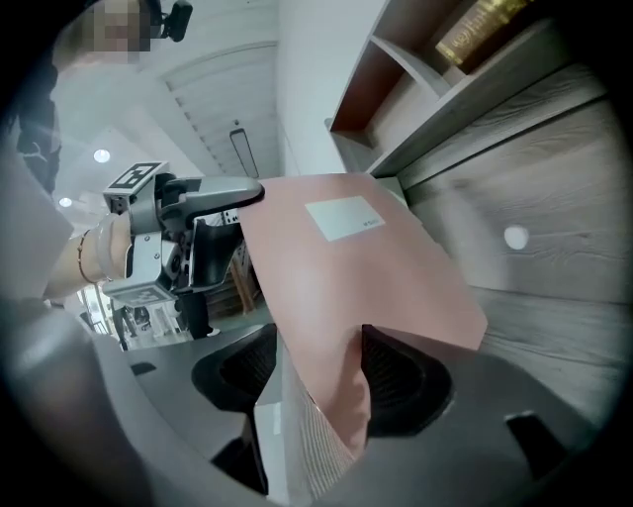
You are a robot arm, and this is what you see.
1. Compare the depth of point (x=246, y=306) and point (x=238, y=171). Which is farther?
Point (x=238, y=171).
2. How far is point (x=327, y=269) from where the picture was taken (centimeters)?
12 cm.
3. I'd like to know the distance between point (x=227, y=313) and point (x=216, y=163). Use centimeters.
260 cm.
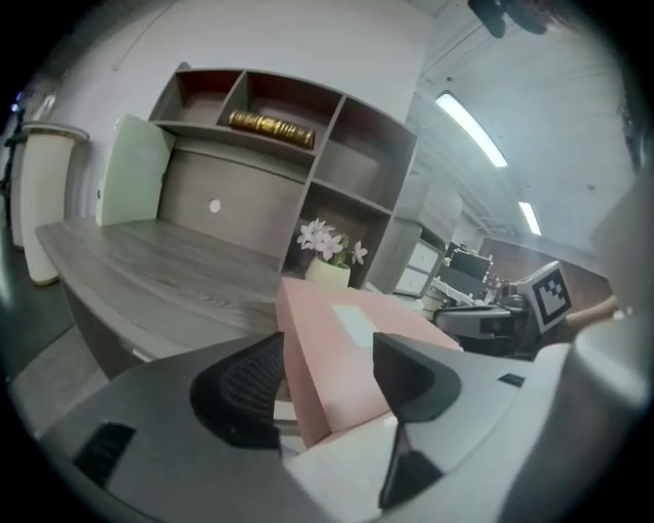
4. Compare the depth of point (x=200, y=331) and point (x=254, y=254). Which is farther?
Point (x=254, y=254).
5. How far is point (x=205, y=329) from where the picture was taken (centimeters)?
16 cm.
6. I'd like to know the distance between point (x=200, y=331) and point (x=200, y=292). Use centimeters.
9 cm.
